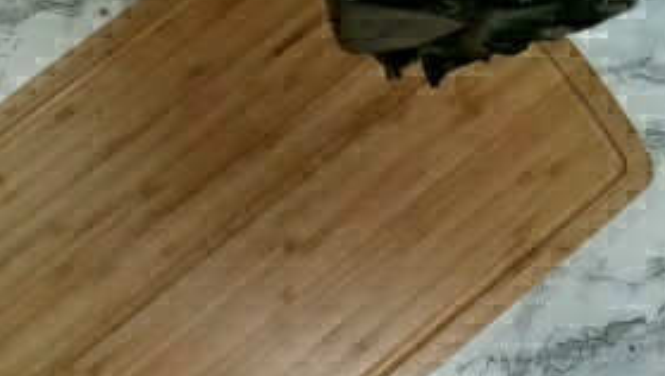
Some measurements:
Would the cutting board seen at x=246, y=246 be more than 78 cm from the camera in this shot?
no
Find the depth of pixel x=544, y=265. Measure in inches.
18.0 in
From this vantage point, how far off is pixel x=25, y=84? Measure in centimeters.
46.5 cm
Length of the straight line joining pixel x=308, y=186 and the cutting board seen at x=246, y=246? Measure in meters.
0.053 m
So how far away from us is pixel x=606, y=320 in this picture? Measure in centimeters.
45.9 cm
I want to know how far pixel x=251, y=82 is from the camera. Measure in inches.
18.2 in
